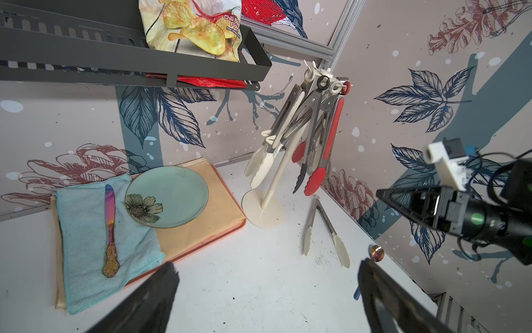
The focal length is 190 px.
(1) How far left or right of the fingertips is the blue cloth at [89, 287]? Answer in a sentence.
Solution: I need to move sideways to line up with the blue cloth at [89, 287], and the move is 307mm to the left.
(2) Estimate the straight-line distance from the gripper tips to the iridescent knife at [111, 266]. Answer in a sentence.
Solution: The gap between the jaw tips and the iridescent knife at [111, 266] is about 422mm.
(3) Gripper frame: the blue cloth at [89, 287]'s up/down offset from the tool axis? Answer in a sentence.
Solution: In the end effector frame, the vertical misalignment between the approach axis and the blue cloth at [89, 287] is 242mm down.
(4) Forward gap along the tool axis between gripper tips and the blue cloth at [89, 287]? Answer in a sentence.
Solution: The fingertips would come level with the blue cloth at [89, 287] after a forward move of 138mm.
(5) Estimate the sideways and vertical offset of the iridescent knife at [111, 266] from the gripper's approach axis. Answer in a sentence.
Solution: The alignment correction needed for the iridescent knife at [111, 266] in gripper coordinates is 297mm to the left and 243mm down.
